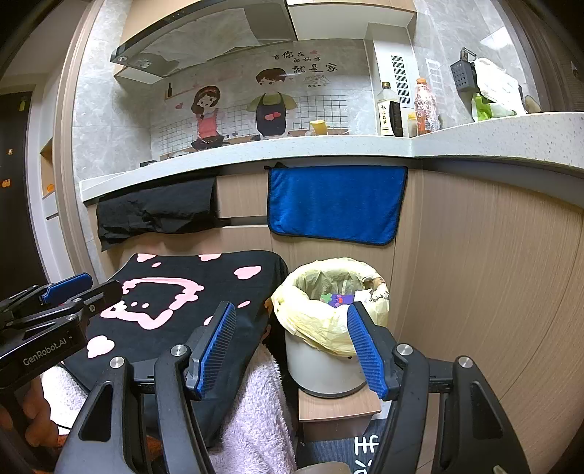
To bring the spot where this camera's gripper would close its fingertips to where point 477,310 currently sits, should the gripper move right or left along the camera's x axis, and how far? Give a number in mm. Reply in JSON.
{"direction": "right", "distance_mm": 297}

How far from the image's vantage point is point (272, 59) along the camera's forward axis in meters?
0.903

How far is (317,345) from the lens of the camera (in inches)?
15.74

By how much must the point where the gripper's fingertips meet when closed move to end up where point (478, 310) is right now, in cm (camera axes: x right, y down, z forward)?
(29.6, 6.5, 12.2)

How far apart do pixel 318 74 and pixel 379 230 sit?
0.916 meters

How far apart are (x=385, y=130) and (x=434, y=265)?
0.526 m

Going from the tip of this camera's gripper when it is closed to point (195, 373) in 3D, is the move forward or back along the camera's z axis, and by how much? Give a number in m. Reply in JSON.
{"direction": "back", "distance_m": 0.067}

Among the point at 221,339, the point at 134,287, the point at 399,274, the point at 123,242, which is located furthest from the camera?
the point at 123,242

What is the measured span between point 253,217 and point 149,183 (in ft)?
1.366

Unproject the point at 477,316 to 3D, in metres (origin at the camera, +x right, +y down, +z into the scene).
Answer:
(0.297, 0.110, 0.251)

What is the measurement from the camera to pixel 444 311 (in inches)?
14.69

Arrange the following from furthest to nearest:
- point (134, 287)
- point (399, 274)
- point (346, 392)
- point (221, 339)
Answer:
point (399, 274) > point (134, 287) > point (346, 392) > point (221, 339)

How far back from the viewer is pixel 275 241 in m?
0.657

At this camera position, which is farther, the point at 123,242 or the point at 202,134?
the point at 202,134

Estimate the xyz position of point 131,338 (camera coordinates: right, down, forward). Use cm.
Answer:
(-32.4, 18.7, 34.4)

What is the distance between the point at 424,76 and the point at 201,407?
4.168ft

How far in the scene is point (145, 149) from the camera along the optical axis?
44.37 inches

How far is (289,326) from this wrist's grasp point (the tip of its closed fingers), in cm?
31.2

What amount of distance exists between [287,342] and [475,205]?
45.9 cm

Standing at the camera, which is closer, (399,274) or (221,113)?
(399,274)

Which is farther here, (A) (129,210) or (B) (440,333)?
(A) (129,210)

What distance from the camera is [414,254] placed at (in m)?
0.564

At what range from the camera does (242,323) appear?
1.265 ft

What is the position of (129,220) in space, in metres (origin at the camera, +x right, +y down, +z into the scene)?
(-0.607, -0.101, 0.686)

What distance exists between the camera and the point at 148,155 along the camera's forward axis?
1.172 meters

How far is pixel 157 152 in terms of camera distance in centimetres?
118.8

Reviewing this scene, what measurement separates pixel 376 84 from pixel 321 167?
2.293ft
